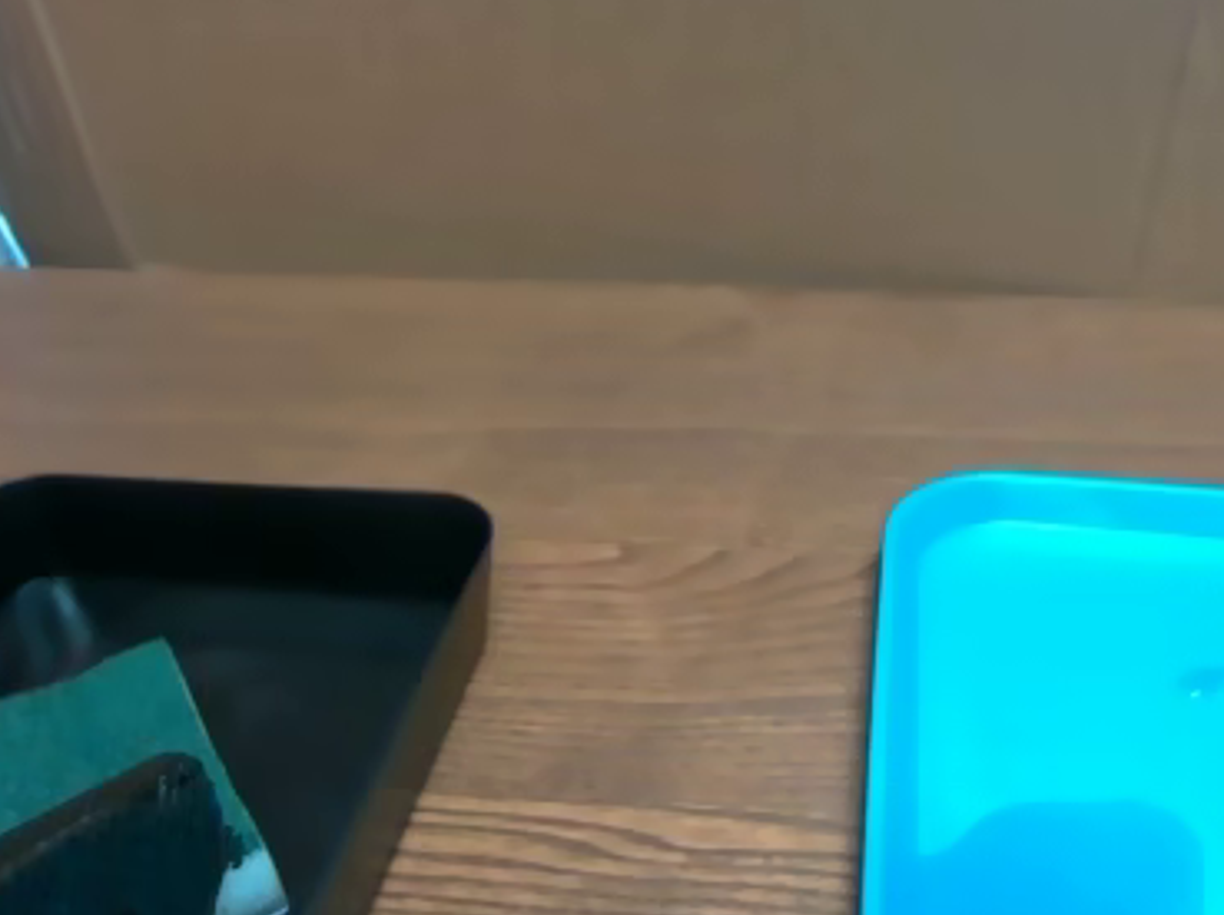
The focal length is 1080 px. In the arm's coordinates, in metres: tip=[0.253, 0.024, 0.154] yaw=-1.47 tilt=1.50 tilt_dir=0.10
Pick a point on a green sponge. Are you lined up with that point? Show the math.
Green sponge: pixel (44, 744)
Going straight down, the gripper lands: below the picture
Offset right in the picture ~ -0.181 m
Offset up in the picture ~ 0.135 m
Picture right, in the arm's axes = (cos(yaw), sin(yaw)) = (cos(-1.47), sin(-1.47)) = (0.101, -0.995)
Picture up, in the arm's axes = (-sin(yaw), cos(yaw)) = (0.995, 0.101)
Move = offset right * picture right + offset up * picture up = -0.181 * (0.101, -0.995) + 0.135 * (0.995, 0.101) = (0.116, 0.194) m
Goal = tip + move = (0.253, 0.024) + (0.116, 0.194) = (0.369, 0.218) m
Distance to move = sqrt(0.116**2 + 0.194**2) = 0.226 m
Lined up (within 0.02 m)? 0.226 >= 0.02, so no
